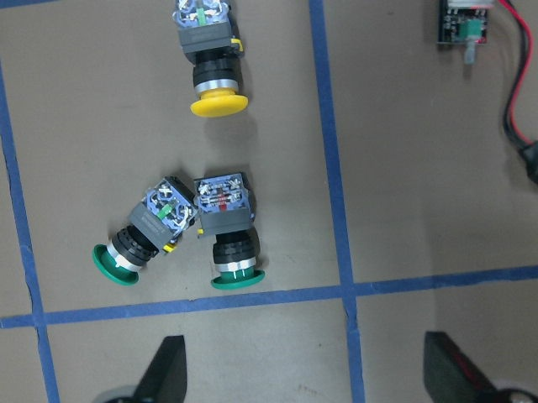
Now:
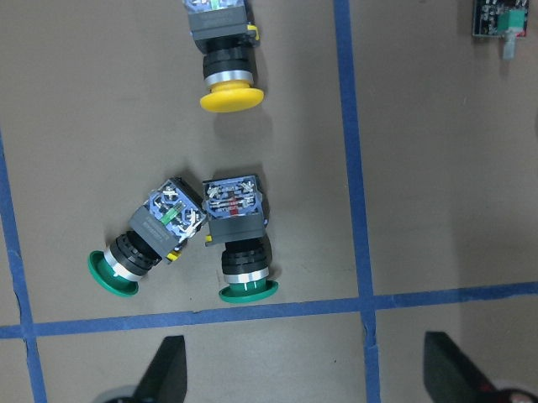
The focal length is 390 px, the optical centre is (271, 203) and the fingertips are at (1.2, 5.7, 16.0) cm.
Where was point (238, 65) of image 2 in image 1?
[224, 75]
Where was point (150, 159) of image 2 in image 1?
[147, 160]
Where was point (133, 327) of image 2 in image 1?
[134, 314]
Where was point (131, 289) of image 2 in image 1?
[132, 278]
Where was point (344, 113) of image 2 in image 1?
[322, 116]
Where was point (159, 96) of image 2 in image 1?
[154, 103]
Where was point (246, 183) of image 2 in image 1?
[233, 180]
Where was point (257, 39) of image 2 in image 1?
[241, 50]
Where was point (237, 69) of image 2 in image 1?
[223, 78]
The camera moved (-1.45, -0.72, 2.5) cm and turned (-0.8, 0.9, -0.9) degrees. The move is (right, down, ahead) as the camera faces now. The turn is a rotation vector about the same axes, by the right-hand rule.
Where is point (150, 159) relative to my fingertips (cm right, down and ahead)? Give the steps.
In image 1: (147, 160)
Lens distortion: small
Without the rotation = (147, 160) rotated by (0.8, -0.9, 0.9) degrees = (141, 152)
Shift in x = 141 − 150 = -9 px, too small to triangulate
Depth ≈ 26.3 cm
Right of the camera = (x − centre x) × depth ÷ focal length = (150 − 271) × 26.3 ÷ 390 = -8.2 cm
Down from the camera = (y − centre y) × depth ÷ focal length = (159 − 203) × 26.3 ÷ 390 = -3.0 cm
Offset = (right, down, depth) − fingertips = (-8.2, -3.0, 26.3) − (1.2, 5.7, 16.0) = (-9.4, -8.7, 10.3) cm
Between the fingers? no
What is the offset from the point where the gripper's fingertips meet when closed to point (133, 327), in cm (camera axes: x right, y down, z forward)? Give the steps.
In image 1: (134, 314)
Lens distortion: small
Without the rotation = (134, 314) rotated by (0.8, -0.9, 0.9) degrees = (126, 307)
Shift in y = 307 − 327 = -20 px
Pixels from centre = 307 − 203 = 104 px
Depth = (focal length × move down − pixels from centre × move ahead) ÷ shift = (390 × (-0.72) − 104 × 2.5) ÷ (-20) = (-280.8 − 260) ÷ (-20) = -540.8 ÷ (-20) = 27.0 cm
Right of the camera = (x − centre x) × depth ÷ focal length = (133 − 271) × 27.0 ÷ 390 = -9.6 cm
Down from the camera = (y − centre y) × depth ÷ focal length = (327 − 203) × 27.0 ÷ 390 = 8.6 cm
Offset = (right, down, depth) − fingertips = (-9.6, 8.6, 27.0) − (1.2, 5.7, 16.0) = (-10.8, 2.9, 11.0) cm
Between the fingers? no
